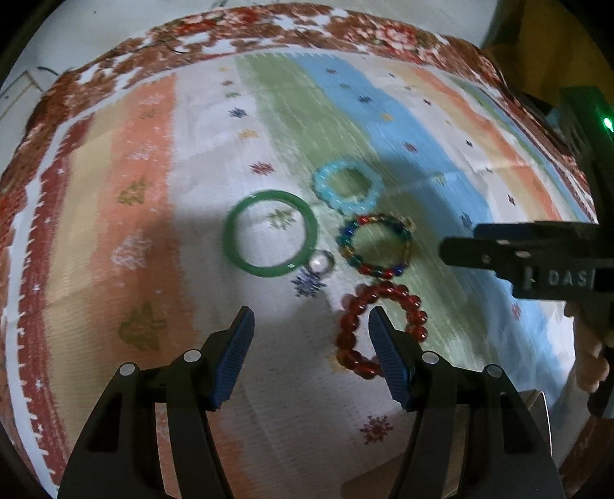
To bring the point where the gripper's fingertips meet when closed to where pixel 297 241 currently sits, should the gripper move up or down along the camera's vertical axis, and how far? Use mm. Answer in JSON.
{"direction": "up", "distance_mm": 44}

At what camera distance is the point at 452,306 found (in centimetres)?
17.4

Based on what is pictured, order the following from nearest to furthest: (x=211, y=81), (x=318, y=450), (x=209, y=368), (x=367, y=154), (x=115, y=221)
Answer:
(x=209, y=368), (x=318, y=450), (x=115, y=221), (x=367, y=154), (x=211, y=81)

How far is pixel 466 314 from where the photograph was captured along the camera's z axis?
0.172 metres

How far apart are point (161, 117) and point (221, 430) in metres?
0.358

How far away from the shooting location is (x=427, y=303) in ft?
0.567

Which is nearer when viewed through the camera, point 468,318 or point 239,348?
point 239,348

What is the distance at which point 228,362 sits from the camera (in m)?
0.080

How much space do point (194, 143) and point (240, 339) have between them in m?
0.223

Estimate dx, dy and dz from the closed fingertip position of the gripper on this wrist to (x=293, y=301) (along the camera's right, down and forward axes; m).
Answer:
(-0.012, -0.002, 0.031)

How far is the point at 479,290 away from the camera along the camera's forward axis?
18.4 cm

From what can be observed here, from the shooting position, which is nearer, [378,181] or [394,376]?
[394,376]

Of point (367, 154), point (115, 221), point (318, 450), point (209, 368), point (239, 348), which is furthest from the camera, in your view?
point (367, 154)

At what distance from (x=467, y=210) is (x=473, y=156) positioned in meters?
0.136

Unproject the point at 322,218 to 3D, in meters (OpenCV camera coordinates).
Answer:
(0.009, -0.029, 0.194)

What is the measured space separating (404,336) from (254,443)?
117mm

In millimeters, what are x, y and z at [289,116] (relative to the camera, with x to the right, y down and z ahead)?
(-27, -169, 255)

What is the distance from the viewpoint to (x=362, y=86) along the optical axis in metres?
0.324

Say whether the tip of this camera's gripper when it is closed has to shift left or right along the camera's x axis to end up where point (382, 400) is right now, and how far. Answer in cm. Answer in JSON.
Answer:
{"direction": "right", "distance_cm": 5.0}

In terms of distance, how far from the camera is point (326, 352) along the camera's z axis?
14.9 centimetres

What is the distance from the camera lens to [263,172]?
0.209 metres

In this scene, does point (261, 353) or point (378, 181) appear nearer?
point (261, 353)

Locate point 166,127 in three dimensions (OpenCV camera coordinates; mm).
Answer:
(-184, -161, 227)

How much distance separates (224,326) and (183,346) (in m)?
0.034

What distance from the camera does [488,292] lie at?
183 millimetres

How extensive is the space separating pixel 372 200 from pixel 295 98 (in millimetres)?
198

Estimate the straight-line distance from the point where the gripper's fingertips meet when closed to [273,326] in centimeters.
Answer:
3.6
